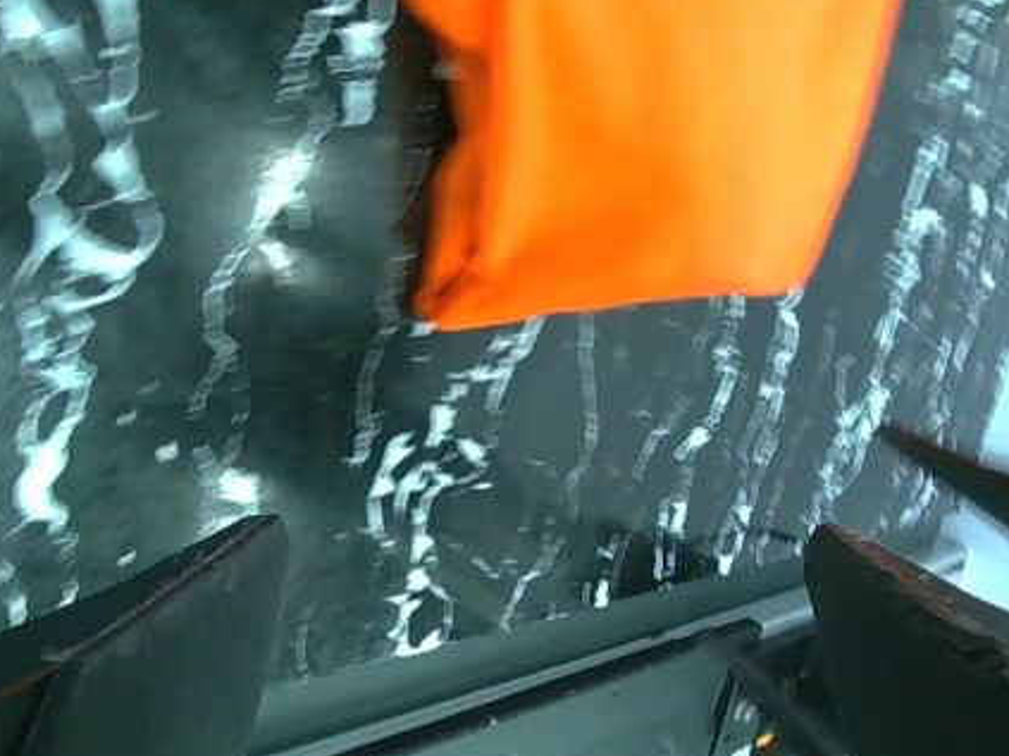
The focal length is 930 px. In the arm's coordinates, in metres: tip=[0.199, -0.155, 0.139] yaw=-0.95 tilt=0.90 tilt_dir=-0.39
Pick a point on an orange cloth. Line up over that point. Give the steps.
Orange cloth: pixel (664, 15)
Where the gripper would land: (163, 335)
Error right in the image ≈ 0.148 m
Error up in the image ≈ 0.074 m
Image right, in the arm's axes = (cos(yaw), sin(yaw)) = (cos(-0.95), sin(-0.95)) = (0.582, -0.813)
Image up, in the arm's axes = (-sin(yaw), cos(yaw)) = (0.813, 0.582)
Move = error right × image right + error up × image up = 0.148 × (0.582, -0.813) + 0.074 × (0.813, 0.582) = (0.146, -0.077) m
Target = tip + move = (0.199, -0.155) + (0.146, -0.077) = (0.345, -0.232) m
Length of the move = √(0.146² + (-0.077)²) = 0.165 m
Already lined up (within 0.02 m)? 0.165 ≥ 0.02, so no
